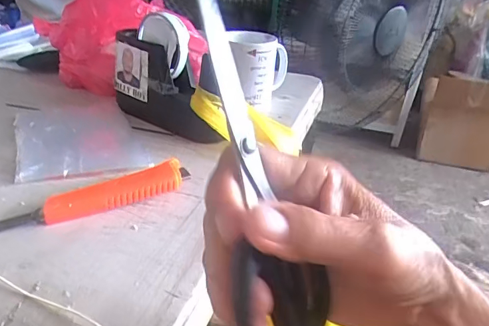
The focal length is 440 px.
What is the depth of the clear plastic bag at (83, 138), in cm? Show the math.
Endpoints: (14, 178), (153, 163)
Real span ~ 16.8 cm
Span in pixels = sqrt((153 - 14)**2 + (178 - 163)**2) = 140 px
Depth = focal length * real span / span in pixels = 440 * 16.8 / 140 = 52.8 cm
